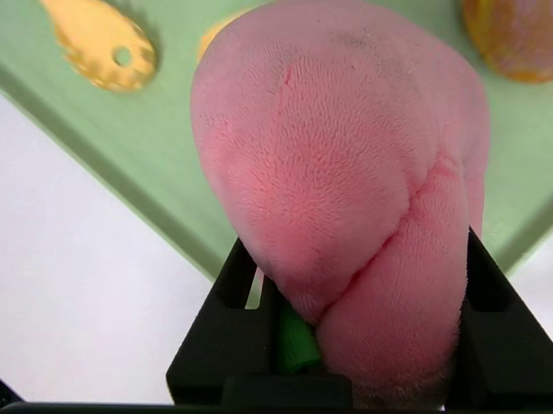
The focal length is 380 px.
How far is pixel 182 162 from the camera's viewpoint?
205mm

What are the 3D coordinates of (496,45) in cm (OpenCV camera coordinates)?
(9.7, -7.1, 15.6)

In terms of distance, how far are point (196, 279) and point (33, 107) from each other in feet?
0.407

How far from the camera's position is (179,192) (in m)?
0.206

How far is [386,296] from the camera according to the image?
0.243 ft

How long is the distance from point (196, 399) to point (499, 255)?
168 mm

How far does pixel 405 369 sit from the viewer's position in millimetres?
75

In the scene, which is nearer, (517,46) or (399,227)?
(399,227)

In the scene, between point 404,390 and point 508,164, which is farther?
point 508,164

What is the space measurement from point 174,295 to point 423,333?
162 mm

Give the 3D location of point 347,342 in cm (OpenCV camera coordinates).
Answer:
(1.5, 2.9, 7.8)

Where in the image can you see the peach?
[343,172]

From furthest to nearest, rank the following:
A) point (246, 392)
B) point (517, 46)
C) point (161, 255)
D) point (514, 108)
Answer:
1. point (161, 255)
2. point (514, 108)
3. point (517, 46)
4. point (246, 392)

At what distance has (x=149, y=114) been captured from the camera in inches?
8.12

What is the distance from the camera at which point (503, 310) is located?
81mm

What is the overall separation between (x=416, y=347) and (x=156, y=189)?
16.6 cm

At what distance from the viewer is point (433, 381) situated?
0.077 meters

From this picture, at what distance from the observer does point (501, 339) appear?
0.235 ft
